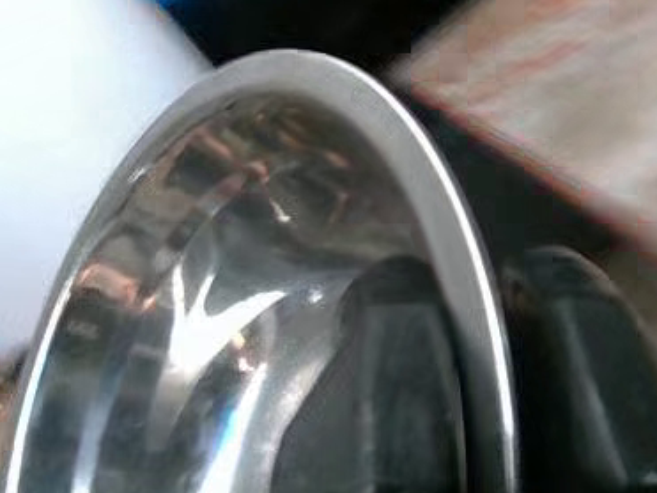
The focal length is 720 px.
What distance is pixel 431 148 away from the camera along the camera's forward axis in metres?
0.091

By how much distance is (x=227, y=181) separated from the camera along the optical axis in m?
0.159

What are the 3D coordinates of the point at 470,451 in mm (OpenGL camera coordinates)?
(14, -20, -68)

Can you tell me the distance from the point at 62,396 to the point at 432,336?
0.139 m

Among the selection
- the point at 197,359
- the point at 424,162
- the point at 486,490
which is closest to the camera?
the point at 486,490

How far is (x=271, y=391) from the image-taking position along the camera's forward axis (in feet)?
0.545

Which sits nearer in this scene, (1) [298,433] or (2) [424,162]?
(1) [298,433]

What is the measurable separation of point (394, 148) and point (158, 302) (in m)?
0.103

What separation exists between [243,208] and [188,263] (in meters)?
0.023

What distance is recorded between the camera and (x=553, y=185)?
398 mm

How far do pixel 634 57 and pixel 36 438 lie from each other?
1.370ft

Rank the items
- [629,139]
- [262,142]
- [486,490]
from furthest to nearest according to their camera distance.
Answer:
[629,139]
[262,142]
[486,490]

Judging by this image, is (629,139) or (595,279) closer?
(595,279)

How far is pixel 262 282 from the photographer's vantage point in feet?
0.554

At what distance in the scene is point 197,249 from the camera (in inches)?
6.83

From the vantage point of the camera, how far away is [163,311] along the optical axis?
180mm

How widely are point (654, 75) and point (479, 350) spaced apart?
400 millimetres

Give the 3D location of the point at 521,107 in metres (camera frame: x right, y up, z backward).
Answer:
(0.143, 0.102, -0.525)

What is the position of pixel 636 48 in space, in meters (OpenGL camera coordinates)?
(0.205, 0.131, -0.465)

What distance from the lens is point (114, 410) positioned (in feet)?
0.602

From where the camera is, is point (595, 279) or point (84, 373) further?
point (84, 373)

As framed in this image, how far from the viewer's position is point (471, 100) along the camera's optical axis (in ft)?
2.055
